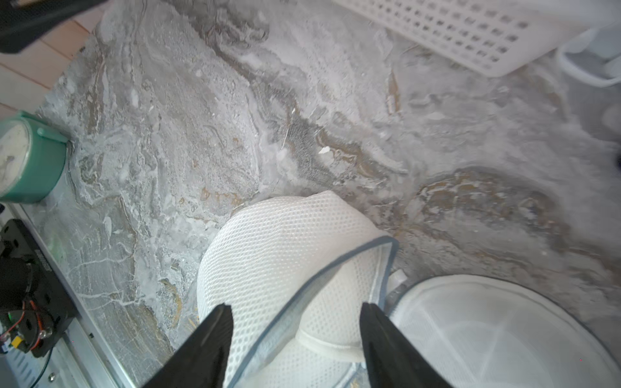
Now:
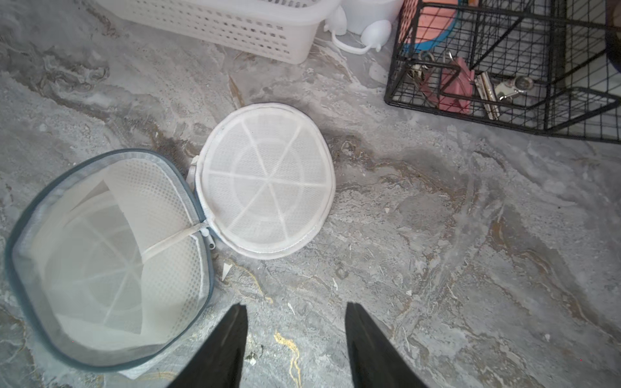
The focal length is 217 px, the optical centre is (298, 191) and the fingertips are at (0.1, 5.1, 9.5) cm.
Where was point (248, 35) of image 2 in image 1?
[453, 26]
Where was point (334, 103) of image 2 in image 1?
[527, 143]
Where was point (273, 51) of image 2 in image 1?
[470, 54]
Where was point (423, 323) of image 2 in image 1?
out of view
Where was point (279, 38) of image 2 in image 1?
[503, 39]
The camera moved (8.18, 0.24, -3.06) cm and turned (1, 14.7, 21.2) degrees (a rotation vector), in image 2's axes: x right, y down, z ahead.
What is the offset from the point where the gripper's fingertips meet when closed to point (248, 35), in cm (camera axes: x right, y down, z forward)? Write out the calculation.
Match in image 1: (453, 26)
Lens distortion: small
Corrected for the turn = (453, 26) rotated by (-1, -14.7, -21.2) degrees = (322, 17)
Parallax in x = 322 - 248 = 74 px
Pixels from centre = 322 - 298 = 24 px
Depth = (focal length · move right - pixels from centre · move ahead) / parallax = (217 · 8.18 - 24 · (-3.06)) / 74 = (1775.06 - (-73.44)) / 74 = 1848.5 / 74 = 25.0 cm
Right of the camera ≈ -5.6 cm
Down from the camera ≈ -16.8 cm
Offset = (right, down, depth) - fingertips = (-5.6, -16.8, 25.0) - (0.1, 5.1, 9.5) = (-5.7, -21.9, 15.5) cm
Between the fingers? no
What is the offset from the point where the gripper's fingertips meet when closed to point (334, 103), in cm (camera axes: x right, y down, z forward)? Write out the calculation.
Match in image 1: (527, 143)
Lens distortion: small
Corrected for the turn = (527, 143) rotated by (-1, -14.7, -21.2) degrees = (409, 99)
Parallax in x = 409 - 334 = 75 px
Pixels from centre = 409 - 298 = 111 px
Depth = (focal length · move right - pixels from centre · move ahead) / parallax = (217 · 8.18 - 111 · (-3.06)) / 75 = (1775.06 - (-339.66)) / 75 = 2114.72 / 75 = 28.2 cm
Right of the camera ≈ 4.7 cm
Down from the camera ≈ -10.6 cm
Offset = (right, down, depth) - fingertips = (4.7, -10.6, 28.2) - (0.1, 5.1, 9.5) = (4.6, -15.7, 18.7) cm
Between the fingers? no
